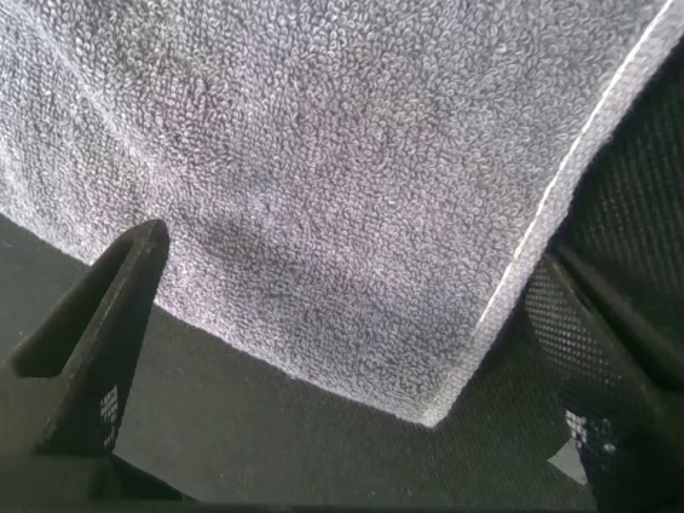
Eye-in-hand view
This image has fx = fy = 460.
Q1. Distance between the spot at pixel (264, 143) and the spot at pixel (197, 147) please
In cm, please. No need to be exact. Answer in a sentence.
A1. The estimated distance from the spot at pixel (197, 147) to the spot at pixel (264, 143) is 2 centimetres.

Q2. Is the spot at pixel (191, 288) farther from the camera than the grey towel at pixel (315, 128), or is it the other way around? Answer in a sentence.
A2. Ranking the spot at pixel (191, 288) and the grey towel at pixel (315, 128) by depth, the farther comes out as the spot at pixel (191, 288).

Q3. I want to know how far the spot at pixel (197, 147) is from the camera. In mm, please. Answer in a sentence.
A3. Looking through the camera, the spot at pixel (197, 147) is about 133 millimetres away.

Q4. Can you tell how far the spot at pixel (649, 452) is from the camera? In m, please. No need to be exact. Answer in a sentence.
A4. From where the picture was taken, the spot at pixel (649, 452) is about 0.08 metres away.

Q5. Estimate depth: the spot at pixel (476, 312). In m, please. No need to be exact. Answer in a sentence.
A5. The distance from the camera to the spot at pixel (476, 312) is 0.14 metres.

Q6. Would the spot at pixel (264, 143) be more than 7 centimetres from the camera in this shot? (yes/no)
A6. yes

